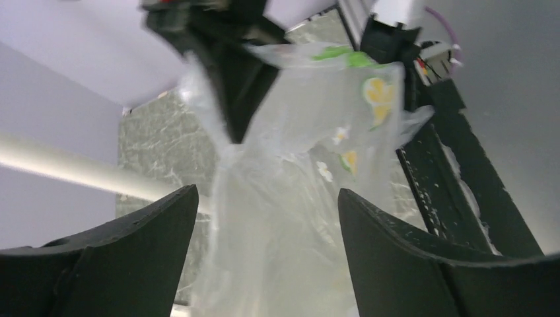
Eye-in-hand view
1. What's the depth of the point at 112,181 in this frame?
The point at 112,181 sits about 28 cm away.
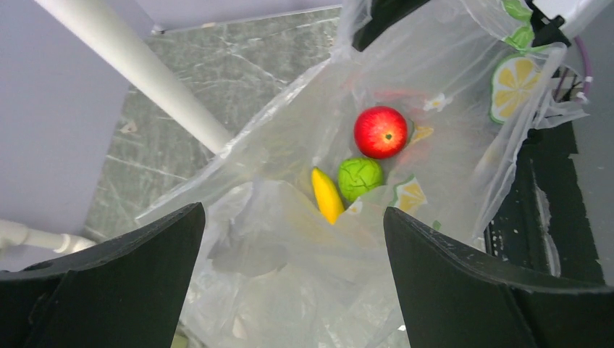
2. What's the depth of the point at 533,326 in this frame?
The point at 533,326 sits about 5 cm away.
